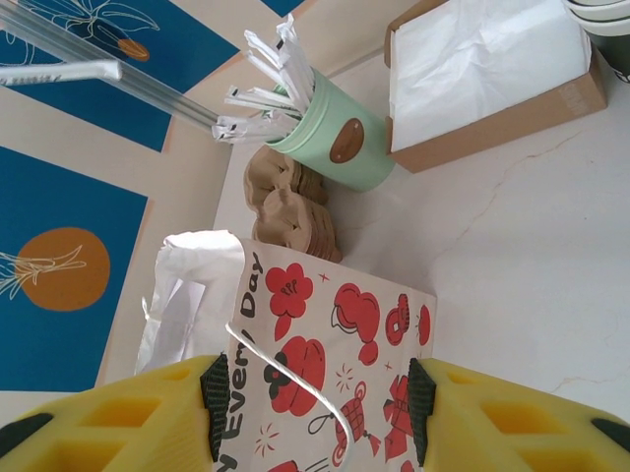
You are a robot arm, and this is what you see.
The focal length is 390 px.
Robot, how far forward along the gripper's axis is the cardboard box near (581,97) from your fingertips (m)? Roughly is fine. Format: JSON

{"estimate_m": 0.29}

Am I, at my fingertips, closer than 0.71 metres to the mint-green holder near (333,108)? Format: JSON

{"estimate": true}

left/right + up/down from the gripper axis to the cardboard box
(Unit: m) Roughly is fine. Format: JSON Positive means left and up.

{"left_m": -0.23, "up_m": 0.03}

